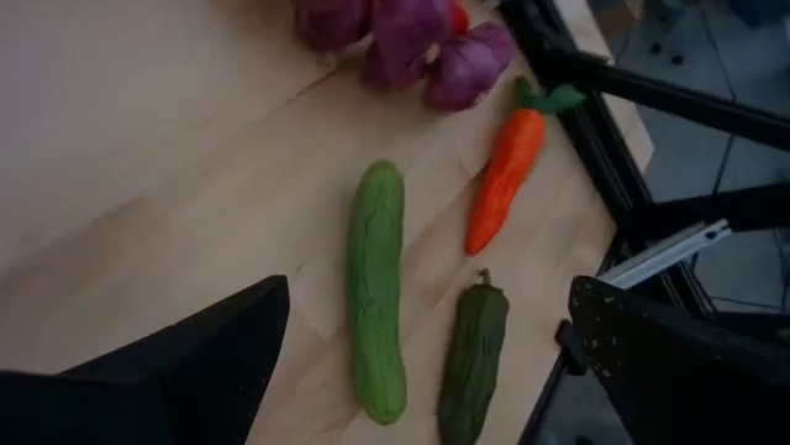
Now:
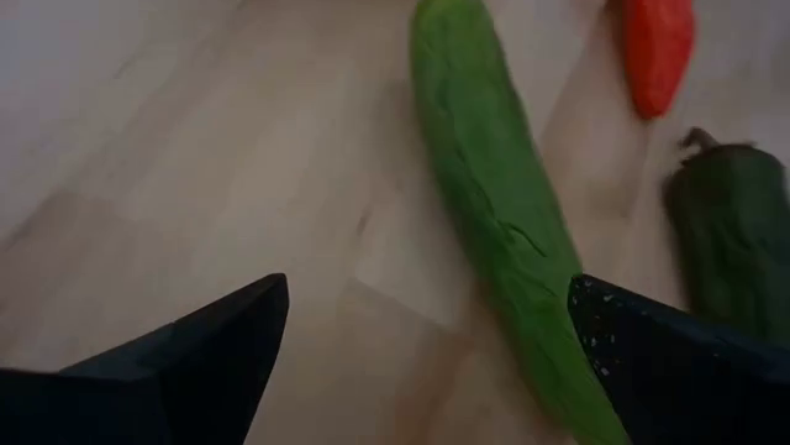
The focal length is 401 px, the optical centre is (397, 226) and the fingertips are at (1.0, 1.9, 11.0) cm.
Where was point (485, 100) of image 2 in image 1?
[385, 233]
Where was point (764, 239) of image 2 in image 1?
[484, 337]
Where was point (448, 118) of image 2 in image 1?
[364, 235]
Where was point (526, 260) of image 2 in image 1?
[373, 317]
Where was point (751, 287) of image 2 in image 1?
[470, 359]
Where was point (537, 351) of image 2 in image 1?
[362, 362]
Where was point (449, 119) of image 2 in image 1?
[365, 235]
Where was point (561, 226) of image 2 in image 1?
[395, 307]
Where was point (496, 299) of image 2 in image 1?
[353, 332]
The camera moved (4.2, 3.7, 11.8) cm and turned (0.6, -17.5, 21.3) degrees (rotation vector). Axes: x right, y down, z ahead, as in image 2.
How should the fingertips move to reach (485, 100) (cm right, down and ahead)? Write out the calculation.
Match in image 1: (385, 233)
Lens distortion: small
With the camera's turn undone = (385, 233) rotated by (-0.6, 17.5, -21.3) degrees = (512, 218)
Parallax in y = 218 − 100 = 118 px
Pixels from centre = 218 − 226 = -8 px
Depth = (focal length × move down − pixels from centre × move ahead) / parallax = (401 × 3.7 − (-8) × 11.8) / 118 = (1483.7 − (-94.4)) / 118 = 1578.1 / 118 = 13.4 cm
Right of the camera = (x − centre x) × depth / focal length = (485 − 397) × 13.4 / 401 = 2.9 cm
Down from the camera = (y − centre y) × depth / focal length = (100 − 226) × 13.4 / 401 = -4.2 cm
From the fingertips = (right, down, depth) − fingertips = (2.9, -4.2, 13.4) − (1.0, 1.9, 11.0) = (1.9, -6.1, 2.4) cm
Between the fingers? no
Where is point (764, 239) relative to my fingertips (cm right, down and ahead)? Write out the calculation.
Match in image 1: (484, 337)
Lens distortion: small
With the camera's turn undone = (484, 337) rotated by (-0.6, 17.5, -21.3) degrees = (667, 288)
Parallax in x = 667 − 764 = -97 px
Pixels from centre = 667 − 397 = 270 px
Depth = (focal length × move right − pixels from centre × move ahead) / parallax = (401 × 4.2 − 270 × 11.8) / (-97) = (1684.2 − 3186) / (-97) = -1501.8 / (-97) = 15.5 cm
Right of the camera ≈ 14.4 cm
Down from the camera ≈ 0.5 cm
From the fingertips = (right, down, depth) − fingertips = (14.4, 0.5, 15.5) − (1.0, 1.9, 11.0) = (13.4, -1.4, 4.5) cm
Between the fingers? no
